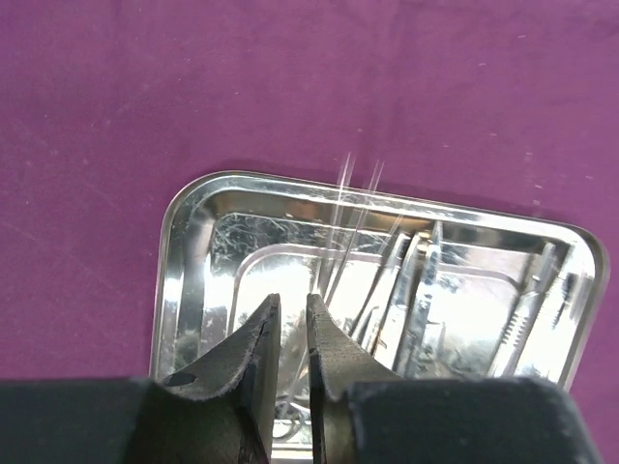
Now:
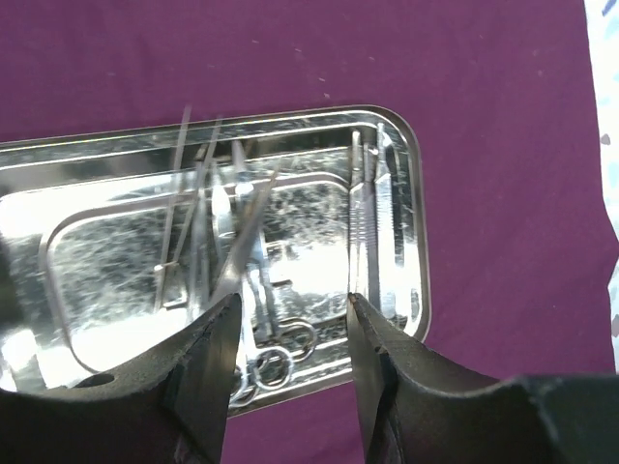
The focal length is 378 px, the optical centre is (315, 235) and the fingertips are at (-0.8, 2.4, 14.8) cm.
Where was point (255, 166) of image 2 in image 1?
[447, 249]
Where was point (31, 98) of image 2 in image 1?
[286, 134]
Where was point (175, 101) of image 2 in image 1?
[401, 170]
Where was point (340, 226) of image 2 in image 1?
[499, 324]
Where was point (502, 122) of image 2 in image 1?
out of view
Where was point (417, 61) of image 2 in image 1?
out of view
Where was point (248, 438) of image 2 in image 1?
out of view
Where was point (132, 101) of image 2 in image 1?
[366, 160]
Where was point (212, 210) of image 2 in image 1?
[397, 278]
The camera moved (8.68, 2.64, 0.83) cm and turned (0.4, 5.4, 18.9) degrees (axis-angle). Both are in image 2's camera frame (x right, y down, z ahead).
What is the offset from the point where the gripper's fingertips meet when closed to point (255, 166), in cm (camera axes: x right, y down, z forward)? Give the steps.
Same point in image 1: (447, 249)
Lens distortion: small
Corrected for the turn = (447, 249) rotated by (-0.4, -5.4, -18.9) degrees = (407, 215)
Parallax in x = 407 - 255 = 152 px
Pixels from centre = 407 - 315 = 92 px
Depth = (focal length · move right - pixels from centre · move ahead) / parallax = (378 · 8.68 - 92 · 0.83) / 152 = (3281.04 - 76.36) / 152 = 3204.68 / 152 = 21.1 cm
Right of the camera = (x - centre x) · depth / focal length = (255 - 315) · 21.1 / 378 = -3.3 cm
Down from the camera = (y - centre y) · depth / focal length = (166 - 235) · 21.1 / 378 = -3.9 cm
Offset = (right, down, depth) - fingertips = (-3.3, -3.9, 21.1) - (-0.8, 2.4, 14.8) = (-2.5, -6.3, 6.3) cm
Between the fingers? no
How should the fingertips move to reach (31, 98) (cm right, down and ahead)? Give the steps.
Same point in image 1: (286, 134)
Lens distortion: small
Corrected for the turn = (286, 134) rotated by (-0.4, -5.4, -18.9) degrees = (219, 156)
Parallax in x = 219 - 31 = 188 px
Pixels from centre = 219 - 315 = -96 px
Depth = (focal length · move right - pixels from centre · move ahead) / parallax = (378 · 8.68 - (-96) · 0.83) / 188 = (3281.04 - (-79.68)) / 188 = 3360.72 / 188 = 17.9 cm
Right of the camera ≈ -13.7 cm
Down from the camera ≈ -6.6 cm
Offset = (right, down, depth) - fingertips = (-13.7, -6.6, 17.9) - (-0.8, 2.4, 14.8) = (-12.9, -9.0, 3.1) cm
Between the fingers? no
